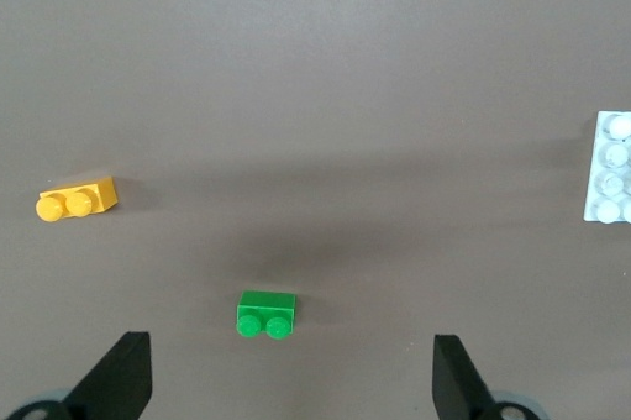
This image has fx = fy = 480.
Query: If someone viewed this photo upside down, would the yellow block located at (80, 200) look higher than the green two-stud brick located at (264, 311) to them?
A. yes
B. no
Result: B
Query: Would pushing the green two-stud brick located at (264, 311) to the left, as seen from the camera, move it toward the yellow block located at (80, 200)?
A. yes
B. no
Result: A
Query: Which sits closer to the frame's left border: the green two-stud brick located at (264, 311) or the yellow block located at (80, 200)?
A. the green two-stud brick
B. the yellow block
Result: B
